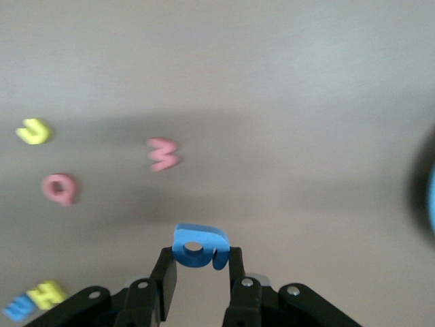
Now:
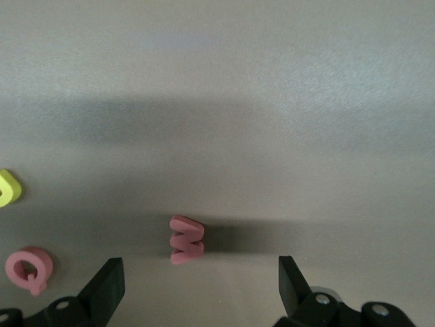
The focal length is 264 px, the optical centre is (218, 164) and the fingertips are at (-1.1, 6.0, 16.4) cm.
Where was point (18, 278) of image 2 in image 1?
[51, 193]
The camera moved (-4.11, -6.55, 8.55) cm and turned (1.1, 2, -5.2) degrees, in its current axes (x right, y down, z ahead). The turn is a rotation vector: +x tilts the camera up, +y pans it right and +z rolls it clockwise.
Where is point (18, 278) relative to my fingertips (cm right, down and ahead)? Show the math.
Same point in image 1: (51, 193)
Lens distortion: small
Without the rotation = (51, 193) rotated by (-1.1, -2, 5.2) degrees = (35, 183)
Disparity in y = 183 - 278 = -95 px
Pixels from centre = 183 - 164 = 19 px
Depth = (focal length × move down - pixels from centre × move ahead) / disparity = (264 × (-6.55) - 19 × 8.55) / (-95) = (-1729.2 - 162.45) / (-95) = -1891.65 / (-95) = 19.9 cm
Right of the camera ≈ -15.3 cm
Down from the camera ≈ 8.7 cm
Offset = (right, down, depth) - fingertips = (-15.3, 8.7, 19.9) - (-1.1, 6.0, 16.4) = (-14.2, 2.7, 3.5) cm
Would the fingertips close on that exact spot? no
